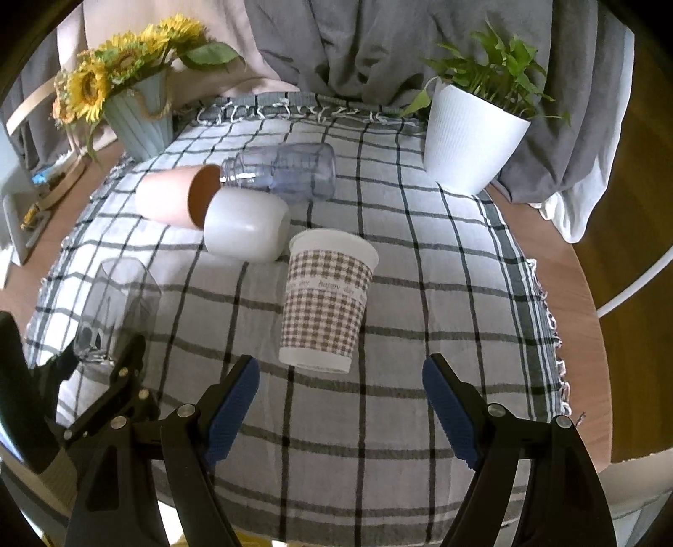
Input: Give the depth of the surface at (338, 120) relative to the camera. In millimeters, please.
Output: 407 mm.
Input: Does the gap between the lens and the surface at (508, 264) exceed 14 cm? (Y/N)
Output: Y.
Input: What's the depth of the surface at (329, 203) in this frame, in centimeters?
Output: 29.8 cm.
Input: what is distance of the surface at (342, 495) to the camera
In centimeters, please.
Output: 15.1 cm.
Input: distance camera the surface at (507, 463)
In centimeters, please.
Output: 4.7 cm.
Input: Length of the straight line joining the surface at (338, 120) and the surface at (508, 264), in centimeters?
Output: 37.8 cm.
